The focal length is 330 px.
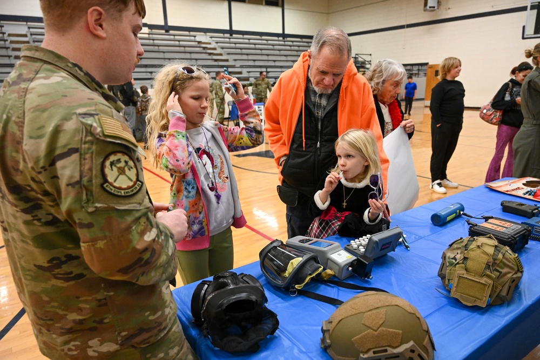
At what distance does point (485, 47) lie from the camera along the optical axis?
43.6 ft

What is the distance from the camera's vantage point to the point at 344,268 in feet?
4.52

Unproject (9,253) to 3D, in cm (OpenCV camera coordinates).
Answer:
(-64, 18, 79)

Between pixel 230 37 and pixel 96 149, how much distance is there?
17038 mm

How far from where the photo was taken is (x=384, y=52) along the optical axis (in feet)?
57.2

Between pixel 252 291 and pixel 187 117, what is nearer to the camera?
pixel 252 291

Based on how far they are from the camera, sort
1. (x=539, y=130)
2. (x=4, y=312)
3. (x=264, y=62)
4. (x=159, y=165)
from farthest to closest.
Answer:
(x=264, y=62) > (x=539, y=130) > (x=4, y=312) > (x=159, y=165)

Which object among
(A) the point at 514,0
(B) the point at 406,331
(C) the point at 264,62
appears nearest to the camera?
(B) the point at 406,331

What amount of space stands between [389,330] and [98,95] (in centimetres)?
95

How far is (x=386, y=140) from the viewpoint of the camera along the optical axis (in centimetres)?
258

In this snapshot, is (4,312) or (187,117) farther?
(4,312)

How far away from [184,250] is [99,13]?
1.18 m

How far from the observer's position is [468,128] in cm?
946

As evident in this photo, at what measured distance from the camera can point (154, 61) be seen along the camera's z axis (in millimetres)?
12586

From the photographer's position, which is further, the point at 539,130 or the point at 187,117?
the point at 539,130

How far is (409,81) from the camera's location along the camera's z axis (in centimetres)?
1258

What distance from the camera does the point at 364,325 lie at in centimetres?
95

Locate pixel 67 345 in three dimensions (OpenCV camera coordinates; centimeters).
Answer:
(-49, 40, 79)

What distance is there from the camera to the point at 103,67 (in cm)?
73

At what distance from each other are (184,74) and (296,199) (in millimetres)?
999

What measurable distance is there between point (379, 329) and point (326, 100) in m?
1.36

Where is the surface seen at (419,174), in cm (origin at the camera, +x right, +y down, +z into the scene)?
(242, -10, 525)

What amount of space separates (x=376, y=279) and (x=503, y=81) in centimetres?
1510
